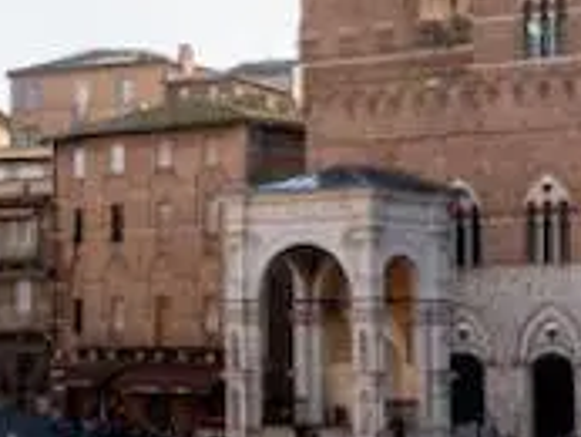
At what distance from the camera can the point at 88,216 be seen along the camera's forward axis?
61388mm

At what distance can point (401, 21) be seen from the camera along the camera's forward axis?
52894 mm

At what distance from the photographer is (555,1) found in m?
50.2

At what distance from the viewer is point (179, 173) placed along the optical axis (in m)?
59.0

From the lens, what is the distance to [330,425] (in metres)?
52.4

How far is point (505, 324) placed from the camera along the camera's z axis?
50983mm

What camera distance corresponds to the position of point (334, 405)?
173ft

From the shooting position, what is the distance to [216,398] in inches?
2247

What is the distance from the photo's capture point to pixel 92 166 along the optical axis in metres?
61.5
